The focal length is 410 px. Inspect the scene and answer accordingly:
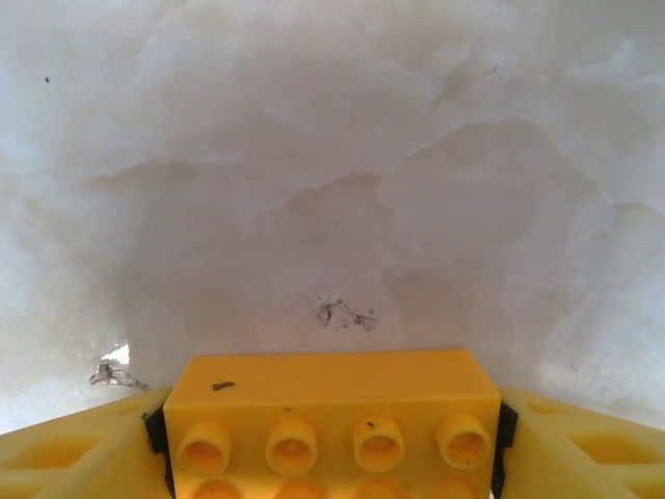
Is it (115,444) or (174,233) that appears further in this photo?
(174,233)

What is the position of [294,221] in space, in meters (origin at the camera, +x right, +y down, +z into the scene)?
(-0.008, -0.007, 0.086)

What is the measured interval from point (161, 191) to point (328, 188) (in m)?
0.034

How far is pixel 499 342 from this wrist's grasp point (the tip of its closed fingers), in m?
0.041

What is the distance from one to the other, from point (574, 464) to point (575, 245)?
4.8cm

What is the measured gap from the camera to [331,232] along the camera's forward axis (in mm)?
87

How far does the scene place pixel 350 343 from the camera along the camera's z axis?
0.093 metres

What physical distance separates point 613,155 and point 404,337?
0.059 m

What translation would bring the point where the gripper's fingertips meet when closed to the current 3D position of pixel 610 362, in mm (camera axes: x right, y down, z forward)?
(66, -9, 4)

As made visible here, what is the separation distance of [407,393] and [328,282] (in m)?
0.028

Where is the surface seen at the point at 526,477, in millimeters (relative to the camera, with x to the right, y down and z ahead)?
(35, 40, 73)

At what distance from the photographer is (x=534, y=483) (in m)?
0.070

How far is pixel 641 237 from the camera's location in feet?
0.293

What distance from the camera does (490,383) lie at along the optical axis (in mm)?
81

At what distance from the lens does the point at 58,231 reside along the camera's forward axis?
84mm

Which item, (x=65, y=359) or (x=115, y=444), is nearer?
(x=115, y=444)

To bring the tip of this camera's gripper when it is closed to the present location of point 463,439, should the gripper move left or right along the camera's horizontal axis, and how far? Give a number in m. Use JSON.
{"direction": "right", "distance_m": 0.025}

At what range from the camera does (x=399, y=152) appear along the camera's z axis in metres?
0.083

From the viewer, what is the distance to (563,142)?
8.3cm

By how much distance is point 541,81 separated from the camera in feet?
0.263

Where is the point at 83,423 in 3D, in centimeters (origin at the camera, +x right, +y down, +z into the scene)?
(-4.5, 3.0, 7.2)

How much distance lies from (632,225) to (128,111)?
10.8cm
